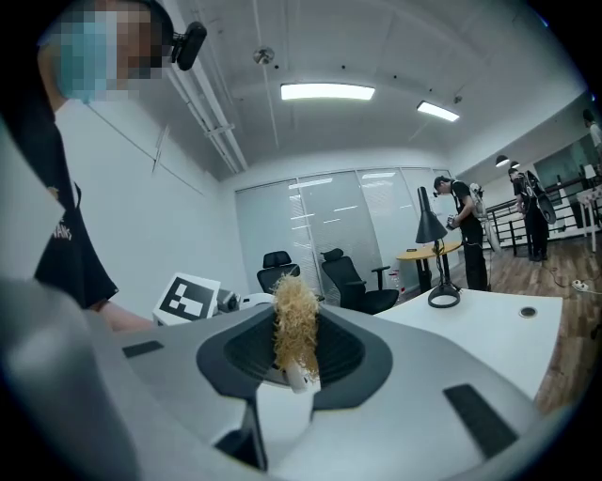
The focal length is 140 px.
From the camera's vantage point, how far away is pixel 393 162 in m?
2.514

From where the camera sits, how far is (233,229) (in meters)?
2.221

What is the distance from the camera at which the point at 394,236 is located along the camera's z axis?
2.256 meters

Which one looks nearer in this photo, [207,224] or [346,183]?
[207,224]

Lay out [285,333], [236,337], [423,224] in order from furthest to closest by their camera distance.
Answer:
[423,224], [285,333], [236,337]

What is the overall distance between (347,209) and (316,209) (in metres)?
0.533

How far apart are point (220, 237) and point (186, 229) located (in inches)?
28.10

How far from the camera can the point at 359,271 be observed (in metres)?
2.155

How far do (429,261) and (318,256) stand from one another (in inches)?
80.55

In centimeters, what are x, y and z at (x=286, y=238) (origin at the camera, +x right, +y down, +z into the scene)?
(-20.1, 3.6, 224.8)

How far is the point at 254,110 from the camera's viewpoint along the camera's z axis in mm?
2005

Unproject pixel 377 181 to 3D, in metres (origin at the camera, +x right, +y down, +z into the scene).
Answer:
(1.502, -1.036, 2.418)

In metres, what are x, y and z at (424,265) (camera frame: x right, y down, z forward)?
(2.085, 0.491, 1.881)

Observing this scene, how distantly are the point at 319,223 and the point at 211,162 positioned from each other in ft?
7.117

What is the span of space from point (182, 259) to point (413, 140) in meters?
5.125

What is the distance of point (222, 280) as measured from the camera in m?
1.806

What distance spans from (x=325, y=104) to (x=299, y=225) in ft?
7.788

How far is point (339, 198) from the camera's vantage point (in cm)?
234.3

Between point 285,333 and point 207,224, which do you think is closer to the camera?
point 285,333

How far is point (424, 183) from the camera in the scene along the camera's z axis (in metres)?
2.482

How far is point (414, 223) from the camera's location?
231.4 cm

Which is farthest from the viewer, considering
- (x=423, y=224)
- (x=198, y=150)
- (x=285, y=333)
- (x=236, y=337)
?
(x=198, y=150)
